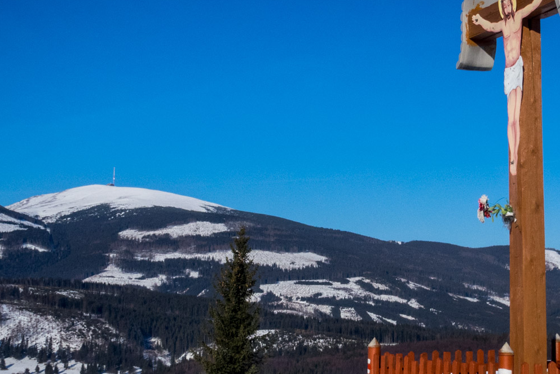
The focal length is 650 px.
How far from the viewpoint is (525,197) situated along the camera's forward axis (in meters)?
6.77

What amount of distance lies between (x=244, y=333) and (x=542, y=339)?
3216cm

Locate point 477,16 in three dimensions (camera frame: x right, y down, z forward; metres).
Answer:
(2.50, -2.16, 8.07)

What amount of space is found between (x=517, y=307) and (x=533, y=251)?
624 millimetres

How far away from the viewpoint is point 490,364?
6.14 m

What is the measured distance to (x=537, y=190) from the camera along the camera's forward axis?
6.82m

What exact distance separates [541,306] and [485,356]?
0.81 m

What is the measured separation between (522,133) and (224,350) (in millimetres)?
32273

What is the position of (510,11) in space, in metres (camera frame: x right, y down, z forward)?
(2.66, -2.04, 7.34)

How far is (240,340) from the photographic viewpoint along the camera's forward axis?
37.2 m

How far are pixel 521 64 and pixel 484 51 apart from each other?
1.43 metres

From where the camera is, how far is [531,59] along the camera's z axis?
7.14 meters

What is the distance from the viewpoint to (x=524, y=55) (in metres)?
7.11

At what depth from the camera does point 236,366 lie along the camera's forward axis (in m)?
36.9

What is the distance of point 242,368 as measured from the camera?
37071 mm

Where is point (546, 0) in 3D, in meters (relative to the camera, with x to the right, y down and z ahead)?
(2.86, -2.01, 6.76)

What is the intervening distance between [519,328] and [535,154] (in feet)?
6.29

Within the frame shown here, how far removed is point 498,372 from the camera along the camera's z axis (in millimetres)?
5844
